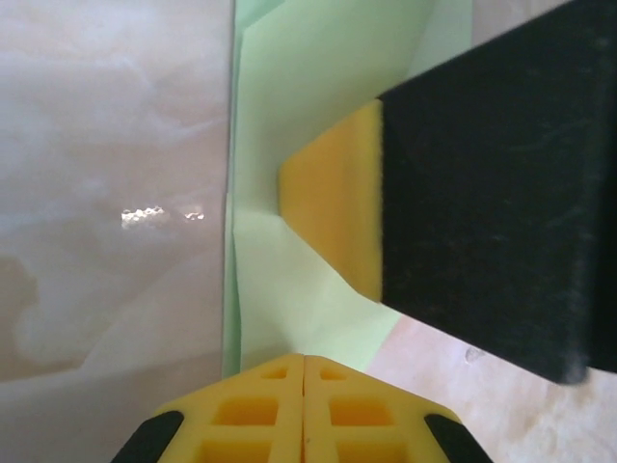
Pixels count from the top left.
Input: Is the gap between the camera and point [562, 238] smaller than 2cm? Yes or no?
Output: no
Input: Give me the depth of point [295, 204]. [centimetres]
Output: 8.8
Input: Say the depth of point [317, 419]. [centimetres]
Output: 6.2
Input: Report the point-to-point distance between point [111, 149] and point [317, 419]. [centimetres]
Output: 6.5
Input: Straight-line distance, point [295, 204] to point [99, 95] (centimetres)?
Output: 4.6
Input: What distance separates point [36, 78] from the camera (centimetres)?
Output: 7.0
